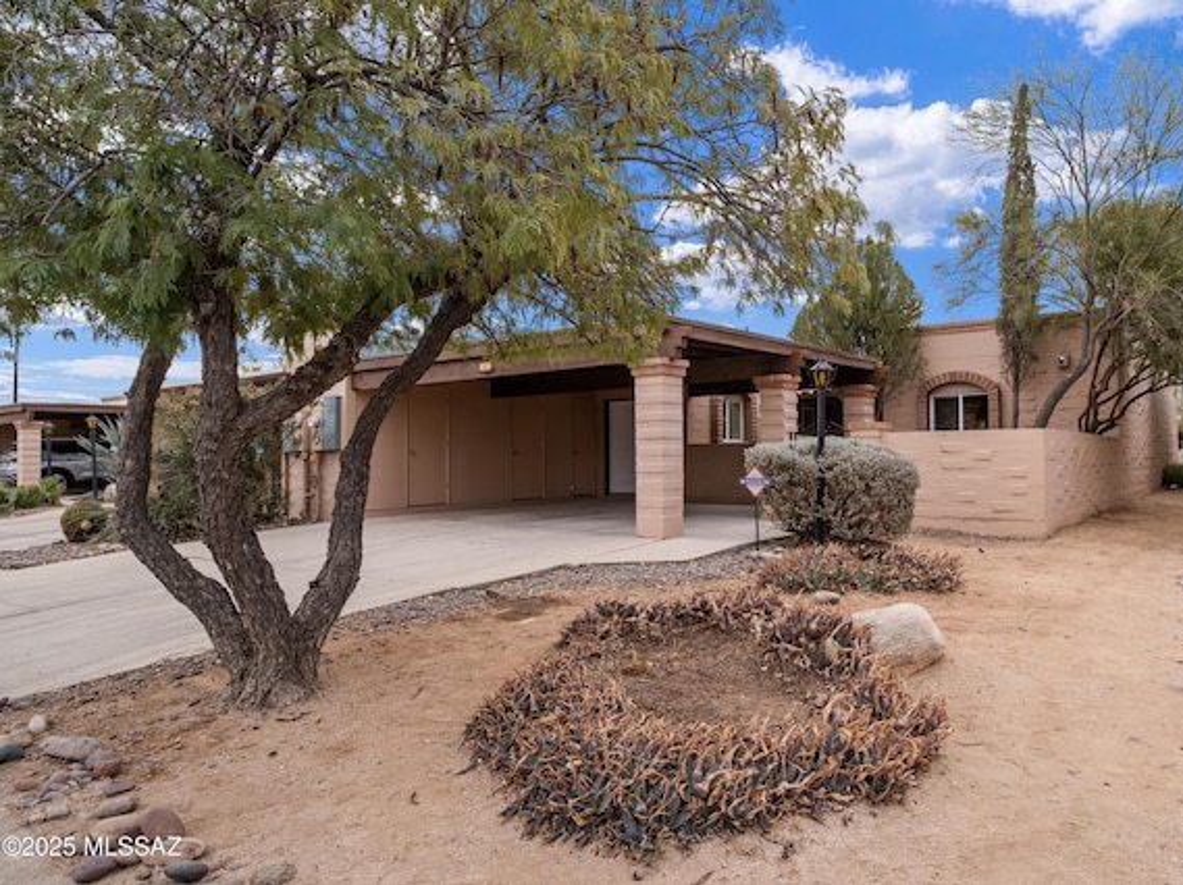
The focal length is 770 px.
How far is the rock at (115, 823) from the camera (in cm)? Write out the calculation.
Endpoints: (89, 833), (139, 821)
True span ≈ 17.0 cm
Span in pixels = √((139 − 89)² + (833 − 821)²) = 51 px
Distance = focal length × true span ÷ span in pixels = 770 × 17.0 ÷ 51 = 256.7 cm
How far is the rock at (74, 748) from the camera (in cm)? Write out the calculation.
Endpoints: (40, 743), (100, 747)
True span ≈ 25.1 cm
Span in pixels = √((100 − 40)² + (747 − 743)²) = 60 px
Distance = focal length × true span ÷ span in pixels = 770 × 25.1 ÷ 60 = 322.1 cm
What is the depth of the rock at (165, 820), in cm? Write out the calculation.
Endpoints: (138, 824), (185, 824)
True span ≈ 15.2 cm
Span in pixels = 185 − 138 = 47 px
Distance = focal length × true span ÷ span in pixels = 770 × 15.2 ÷ 47 = 249.0 cm
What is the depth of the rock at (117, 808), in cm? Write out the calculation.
Endpoints: (91, 813), (139, 802)
True span ≈ 17.0 cm
Span in pixels = √((139 − 91)² + (813 − 802)²) = 49 px
Distance = focal length × true span ÷ span in pixels = 770 × 17.0 ÷ 49 = 267.1 cm
